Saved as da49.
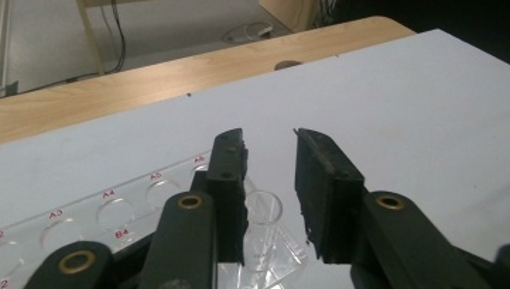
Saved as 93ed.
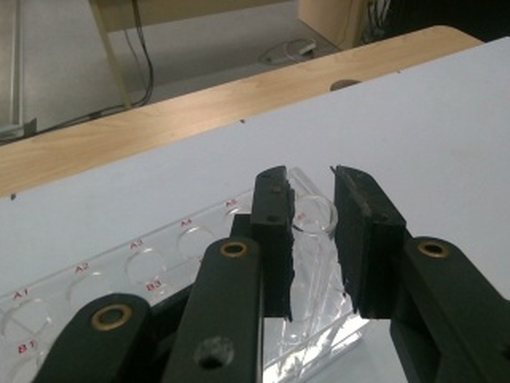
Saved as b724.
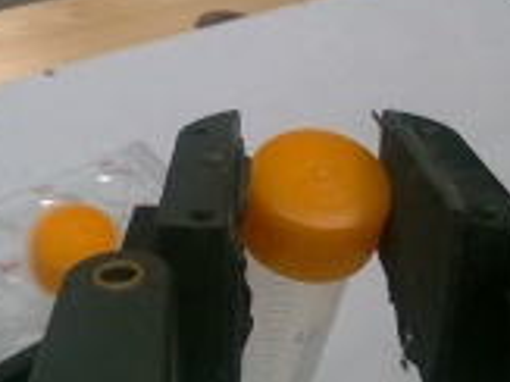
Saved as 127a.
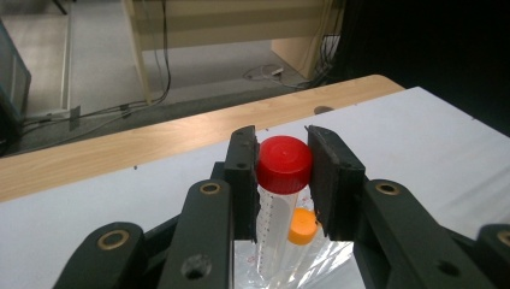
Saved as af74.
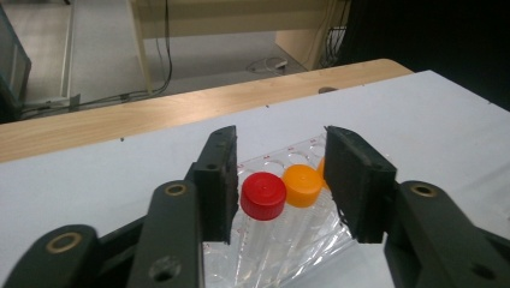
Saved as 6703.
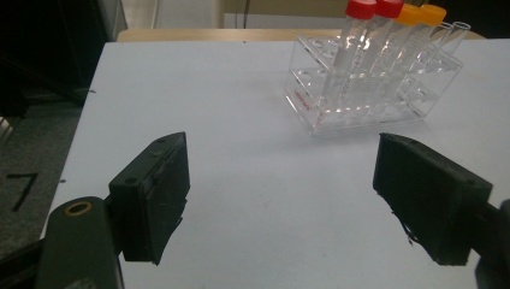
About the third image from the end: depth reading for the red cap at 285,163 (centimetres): 9.7
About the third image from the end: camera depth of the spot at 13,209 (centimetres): 28.1
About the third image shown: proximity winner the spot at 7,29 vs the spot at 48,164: spot at 48,164
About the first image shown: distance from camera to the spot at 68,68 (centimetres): 151.8
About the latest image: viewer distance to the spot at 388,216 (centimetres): 21.2
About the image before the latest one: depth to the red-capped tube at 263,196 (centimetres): 11.6
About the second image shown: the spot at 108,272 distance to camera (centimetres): 15.3
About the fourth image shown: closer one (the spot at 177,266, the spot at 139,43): spot at 177,266
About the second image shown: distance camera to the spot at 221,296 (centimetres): 6.1
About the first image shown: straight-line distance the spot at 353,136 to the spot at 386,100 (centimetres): 7.6
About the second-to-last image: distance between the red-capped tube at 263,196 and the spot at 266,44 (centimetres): 239.9
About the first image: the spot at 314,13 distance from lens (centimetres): 176.3
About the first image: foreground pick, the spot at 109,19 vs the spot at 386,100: spot at 386,100
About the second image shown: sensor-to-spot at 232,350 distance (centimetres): 5.0
